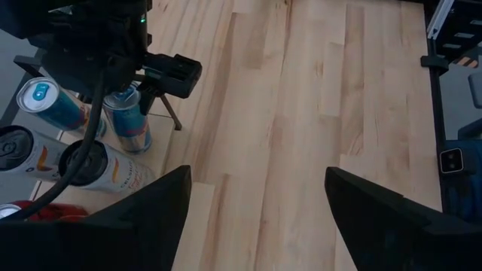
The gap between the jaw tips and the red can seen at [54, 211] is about 13.7 inches.
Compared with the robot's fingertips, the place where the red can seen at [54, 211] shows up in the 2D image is lower.
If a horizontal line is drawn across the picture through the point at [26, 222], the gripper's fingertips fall above it.
